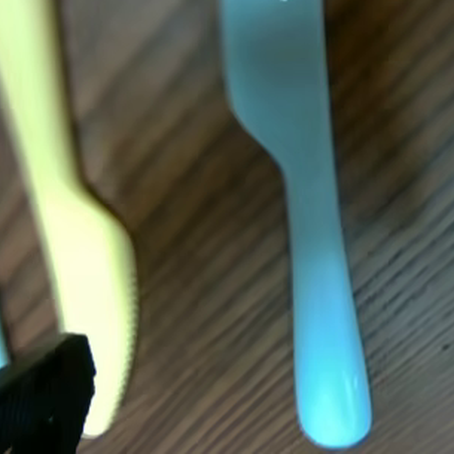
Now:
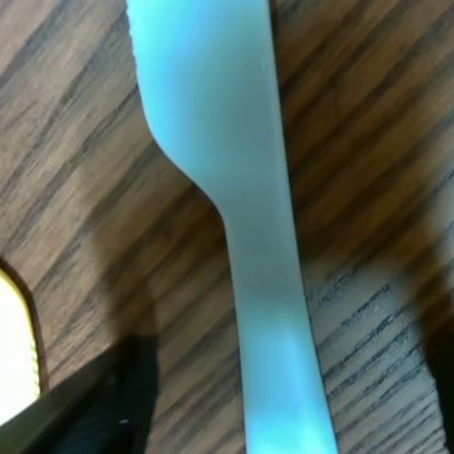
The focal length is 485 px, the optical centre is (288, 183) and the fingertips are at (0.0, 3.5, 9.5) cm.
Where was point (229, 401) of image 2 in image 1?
[279, 317]
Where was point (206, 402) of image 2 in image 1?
[262, 317]
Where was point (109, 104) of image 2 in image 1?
[203, 90]
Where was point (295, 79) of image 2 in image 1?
[340, 72]
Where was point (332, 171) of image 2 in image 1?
[364, 138]
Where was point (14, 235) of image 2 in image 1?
[124, 189]
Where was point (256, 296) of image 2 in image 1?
[307, 233]
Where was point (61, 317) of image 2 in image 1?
[155, 252]
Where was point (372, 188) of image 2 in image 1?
[394, 150]
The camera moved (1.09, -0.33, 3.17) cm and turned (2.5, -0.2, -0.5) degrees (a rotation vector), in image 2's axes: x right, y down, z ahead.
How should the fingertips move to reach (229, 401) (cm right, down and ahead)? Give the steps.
Match in image 1: (279, 317)
Lens distortion: small
With the camera's turn undone = (279, 317) rotated by (-2.5, 0.2, 0.5) degrees = (279, 340)
Disparity in y = 340 - 401 = -61 px
Pixels from centre = 340 - 183 = 157 px
Depth = (focal length * move down - pixels from centre * move ahead) / disparity = (485 * (-0.33) - 157 * 3.17) / (-61) = (-160.05 - 497.69) / (-61) = -657.74 / (-61) = 10.8 cm
Right of the camera = (x - centre x) * depth / focal length = (229 - 288) * 10.8 / 485 = -1.3 cm
Down from the camera = (y - centre y) * depth / focal length = (401 - 183) * 10.8 / 485 = 4.9 cm
Offset = (right, down, depth) - fingertips = (-1.3, 4.9, 10.8) - (0.0, 3.5, 9.5) = (-1.3, 1.4, 1.3) cm
If I closed now, would that point be between the fingertips? no
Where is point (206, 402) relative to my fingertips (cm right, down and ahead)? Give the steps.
Match in image 1: (262, 317)
Lens distortion: small
With the camera's turn undone = (262, 317) rotated by (-2.5, 0.2, 0.5) degrees = (262, 340)
Disparity in y = 340 - 402 = -62 px
Pixels from centre = 340 - 183 = 157 px
Depth = (focal length * move down - pixels from centre * move ahead) / disparity = (485 * (-0.33) - 157 * 3.17) / (-62) = (-160.05 - 497.69) / (-62) = -657.74 / (-62) = 10.6 cm
Right of the camera = (x - centre x) * depth / focal length = (206 - 288) * 10.6 / 485 = -1.8 cm
Down from the camera = (y - centre y) * depth / focal length = (402 - 183) * 10.6 / 485 = 4.8 cm
Offset = (right, down, depth) - fingertips = (-1.8, 4.8, 10.6) - (0.0, 3.5, 9.5) = (-1.8, 1.3, 1.1) cm
If I closed now, would that point be between the fingertips? maybe
